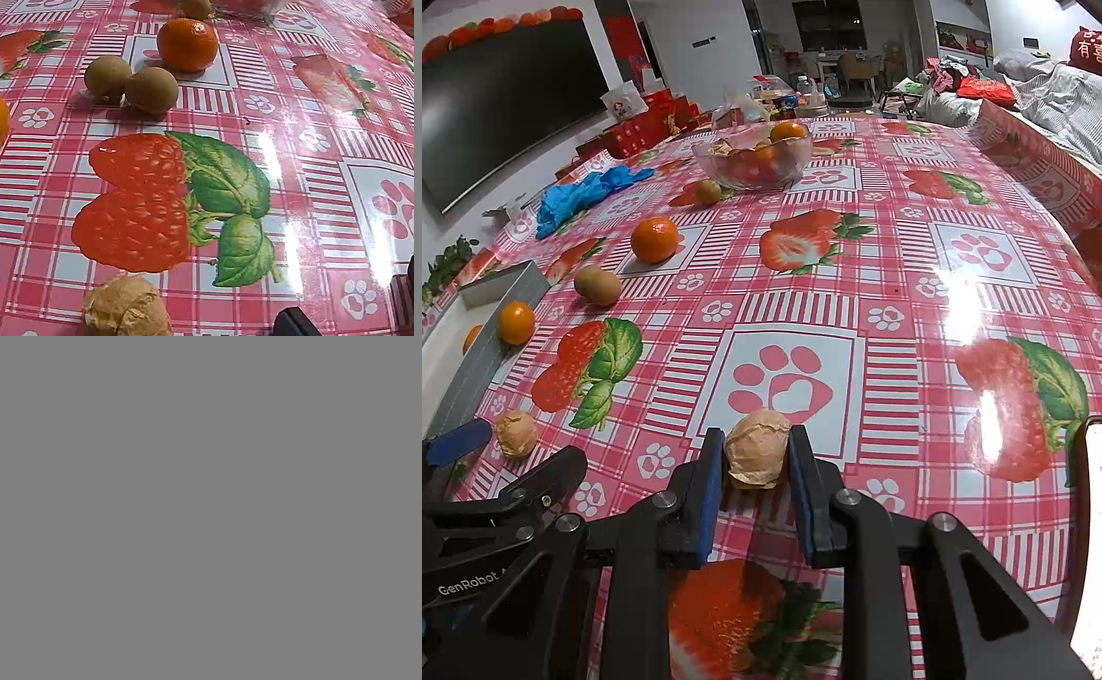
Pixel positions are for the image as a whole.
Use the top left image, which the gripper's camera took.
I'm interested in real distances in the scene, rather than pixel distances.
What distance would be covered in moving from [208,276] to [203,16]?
235 mm

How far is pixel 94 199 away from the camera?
0.136 metres

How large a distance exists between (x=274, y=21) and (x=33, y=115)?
0.258m

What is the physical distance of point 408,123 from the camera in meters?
0.240

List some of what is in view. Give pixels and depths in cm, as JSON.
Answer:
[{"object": "tangerine", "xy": [186, 45], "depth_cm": 20.1}]

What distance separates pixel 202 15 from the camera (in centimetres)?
28.0

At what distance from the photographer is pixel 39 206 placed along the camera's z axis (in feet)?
0.422

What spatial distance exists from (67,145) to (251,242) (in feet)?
0.322

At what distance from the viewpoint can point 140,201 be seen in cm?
14.1

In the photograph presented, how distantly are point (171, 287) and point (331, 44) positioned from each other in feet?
0.947

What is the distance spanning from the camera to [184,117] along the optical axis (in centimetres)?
18.4

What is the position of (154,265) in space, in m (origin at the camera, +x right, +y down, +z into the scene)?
(-0.019, 0.036, 0.122)

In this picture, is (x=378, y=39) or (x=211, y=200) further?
(x=378, y=39)

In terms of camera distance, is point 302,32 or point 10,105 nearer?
point 10,105

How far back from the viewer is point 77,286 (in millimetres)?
109

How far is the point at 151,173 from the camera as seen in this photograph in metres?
0.152

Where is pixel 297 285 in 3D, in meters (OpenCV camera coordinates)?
(0.038, 0.045, 0.127)

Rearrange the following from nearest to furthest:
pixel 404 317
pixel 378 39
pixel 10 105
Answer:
pixel 404 317 → pixel 10 105 → pixel 378 39
